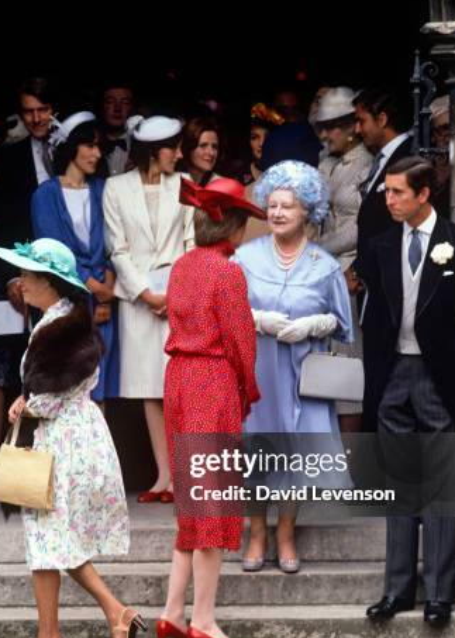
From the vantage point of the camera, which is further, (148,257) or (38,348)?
(148,257)

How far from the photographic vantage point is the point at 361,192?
67.5 feet

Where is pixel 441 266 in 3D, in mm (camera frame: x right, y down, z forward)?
(917, -223, 18002)

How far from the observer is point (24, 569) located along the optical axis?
19.0m

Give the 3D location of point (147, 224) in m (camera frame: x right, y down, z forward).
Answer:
(-0.39, -0.46, 20.56)

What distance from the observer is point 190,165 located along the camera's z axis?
2125cm

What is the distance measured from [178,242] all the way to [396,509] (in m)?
2.93

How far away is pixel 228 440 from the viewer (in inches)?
699

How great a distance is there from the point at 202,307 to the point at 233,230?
41 centimetres

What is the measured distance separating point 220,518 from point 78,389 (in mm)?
1044

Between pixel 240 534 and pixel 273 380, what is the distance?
1.38m

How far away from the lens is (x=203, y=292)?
1752cm

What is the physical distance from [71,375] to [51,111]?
5.01 metres

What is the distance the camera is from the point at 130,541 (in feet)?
60.9

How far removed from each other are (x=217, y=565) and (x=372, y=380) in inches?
46.0

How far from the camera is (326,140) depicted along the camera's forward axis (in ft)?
69.3

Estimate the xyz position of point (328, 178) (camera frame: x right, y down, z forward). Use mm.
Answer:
(508, -705, 21034)

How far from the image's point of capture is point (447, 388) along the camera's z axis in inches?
709

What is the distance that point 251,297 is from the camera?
745 inches
